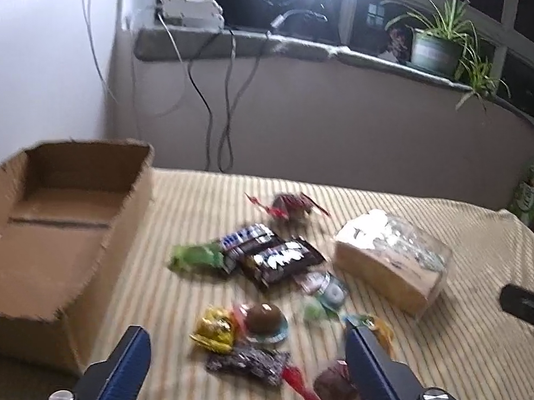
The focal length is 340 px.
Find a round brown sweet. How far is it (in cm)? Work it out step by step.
Location: (262, 317)
Edges: (246, 319), (283, 319)
Apparent size = 283 - 246 = 37 px
Physical size ≈ 2.7 cm
Depth = focal length × physical size / apparent size = 340 × 2.7 / 37 = 24.8 cm
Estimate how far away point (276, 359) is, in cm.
21.4
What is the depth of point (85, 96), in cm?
53.5
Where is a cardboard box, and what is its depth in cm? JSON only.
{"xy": [15, 272], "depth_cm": 24.6}
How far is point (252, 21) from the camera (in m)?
1.27
